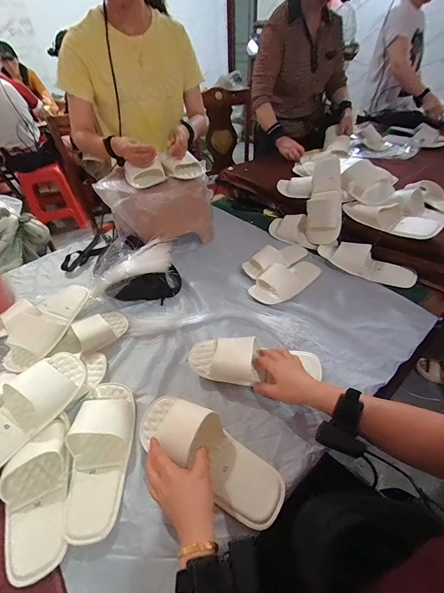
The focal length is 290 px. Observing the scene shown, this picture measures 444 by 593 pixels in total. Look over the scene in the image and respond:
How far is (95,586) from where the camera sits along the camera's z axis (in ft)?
1.26

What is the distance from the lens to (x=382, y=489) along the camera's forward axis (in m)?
0.64

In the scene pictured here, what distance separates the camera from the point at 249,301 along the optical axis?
756 millimetres

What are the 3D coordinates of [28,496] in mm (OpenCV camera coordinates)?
(-309, 318, 456)

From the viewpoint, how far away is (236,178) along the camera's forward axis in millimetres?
1160

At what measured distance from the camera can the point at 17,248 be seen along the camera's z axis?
1.16 meters

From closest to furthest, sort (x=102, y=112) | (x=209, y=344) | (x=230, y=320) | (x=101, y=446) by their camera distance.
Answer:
(x=101, y=446) → (x=209, y=344) → (x=230, y=320) → (x=102, y=112)

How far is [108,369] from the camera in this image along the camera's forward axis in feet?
2.04

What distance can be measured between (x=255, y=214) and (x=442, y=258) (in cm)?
63.9

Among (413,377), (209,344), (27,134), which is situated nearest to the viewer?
(209,344)

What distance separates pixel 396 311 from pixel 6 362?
92.1 centimetres

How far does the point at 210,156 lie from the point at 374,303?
1.72 m

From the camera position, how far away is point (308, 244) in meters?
0.95

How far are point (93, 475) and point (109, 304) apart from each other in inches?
16.93

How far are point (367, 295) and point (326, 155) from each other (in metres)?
0.71

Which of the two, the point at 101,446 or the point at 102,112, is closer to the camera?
the point at 101,446

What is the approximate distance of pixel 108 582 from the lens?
38.8cm

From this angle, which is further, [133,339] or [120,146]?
[120,146]

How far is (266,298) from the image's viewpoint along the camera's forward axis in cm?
76.1

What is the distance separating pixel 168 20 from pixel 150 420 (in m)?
1.09

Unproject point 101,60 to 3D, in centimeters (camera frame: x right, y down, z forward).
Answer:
(-34.7, -67.7, 82.2)

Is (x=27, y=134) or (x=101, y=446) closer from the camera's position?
(x=101, y=446)

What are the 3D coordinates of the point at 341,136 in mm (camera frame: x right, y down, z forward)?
(548, -735, 1312)
